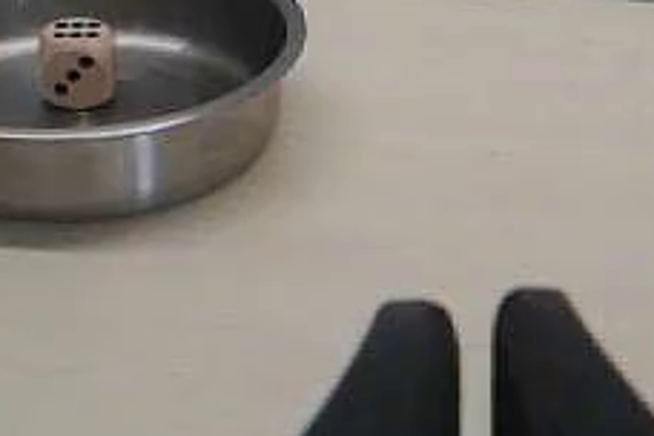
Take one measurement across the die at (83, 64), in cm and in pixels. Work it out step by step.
Physical span ≈ 2.9 cm
Edges: (38, 64), (113, 64)
Span in the image = 113 − 38 = 75 px
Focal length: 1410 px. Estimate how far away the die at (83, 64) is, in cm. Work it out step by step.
Depth = focal length × physical span / span in the image = 1410 × 2.9 / 75 = 54.5 cm
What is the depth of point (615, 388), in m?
0.097
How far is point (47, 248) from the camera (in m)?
0.497
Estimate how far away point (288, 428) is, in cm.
42.1
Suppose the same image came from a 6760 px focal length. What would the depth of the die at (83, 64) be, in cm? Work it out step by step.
Depth = focal length × physical span / span in the image = 6760 × 2.9 / 75 = 261.4 cm
